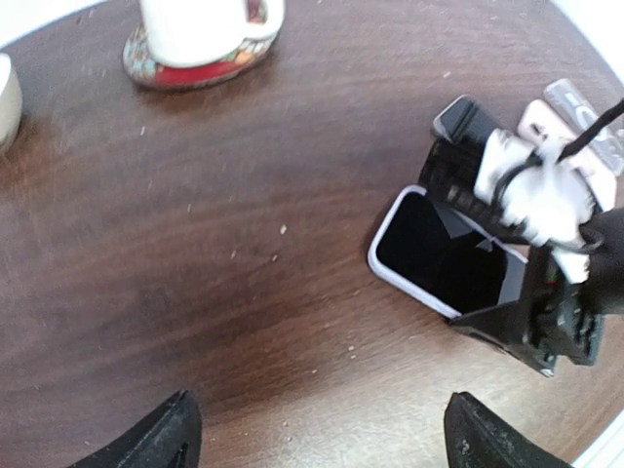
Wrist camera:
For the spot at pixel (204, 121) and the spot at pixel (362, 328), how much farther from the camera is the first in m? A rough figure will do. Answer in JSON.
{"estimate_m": 0.04}
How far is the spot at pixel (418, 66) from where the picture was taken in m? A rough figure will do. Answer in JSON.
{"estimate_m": 0.31}
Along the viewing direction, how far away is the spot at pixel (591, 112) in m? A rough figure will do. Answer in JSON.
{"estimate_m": 0.33}
